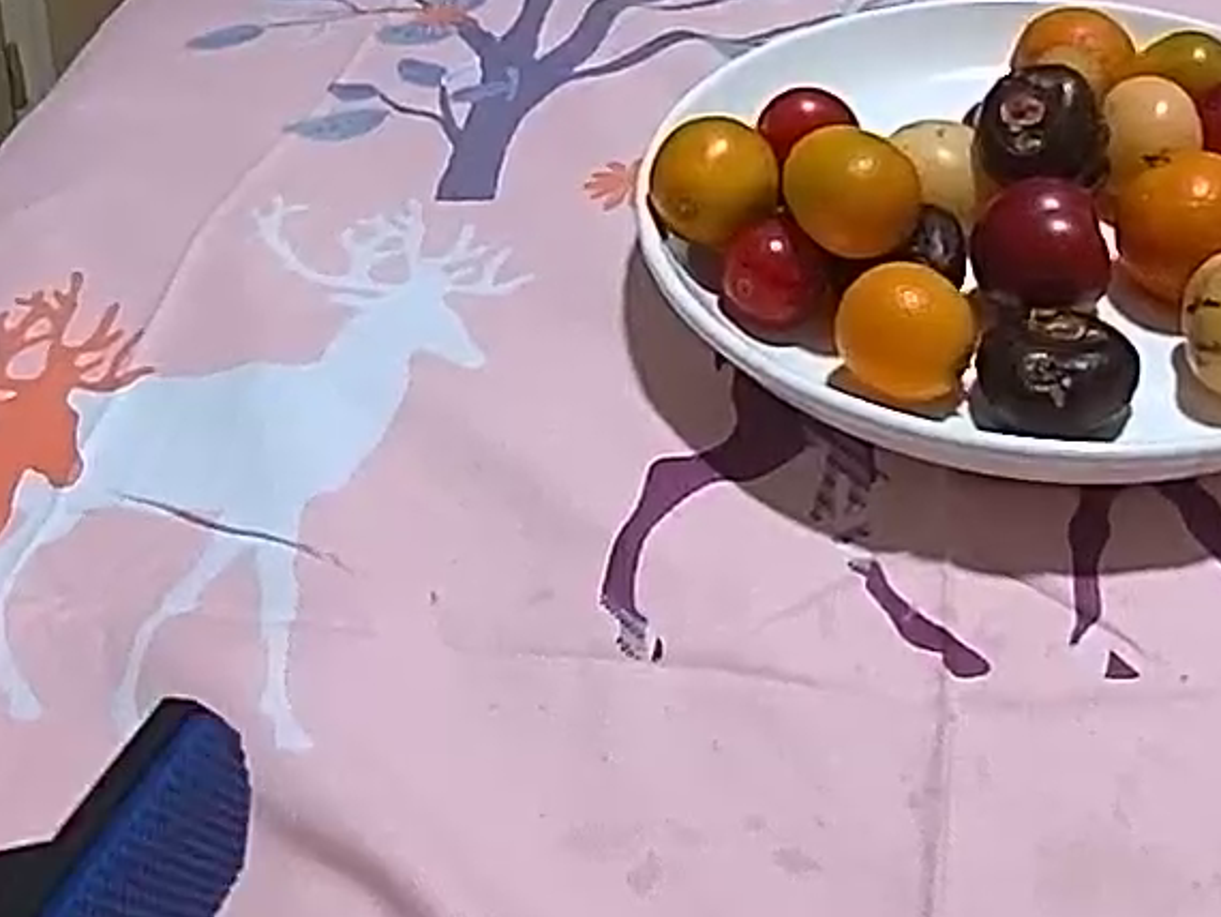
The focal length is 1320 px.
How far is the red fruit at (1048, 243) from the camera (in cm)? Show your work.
True size ≈ 3.9 cm
Edge pixels: (969, 243), (1106, 243)
Apparent size = 1106 − 969 = 137 px
Distance = focal length × true size ÷ apparent size = 1320 × 3.9 ÷ 137 = 37.6 cm
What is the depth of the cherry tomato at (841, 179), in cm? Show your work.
True size ≈ 4.0 cm
Edge pixels: (802, 140), (903, 241)
Apparent size = √((903 − 802)² + (241 − 140)²) = 143 px
Distance = focal length × true size ÷ apparent size = 1320 × 4.0 ÷ 143 = 36.9 cm
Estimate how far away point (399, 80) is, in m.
0.554
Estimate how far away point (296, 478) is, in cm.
34.7
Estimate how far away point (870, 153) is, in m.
0.361
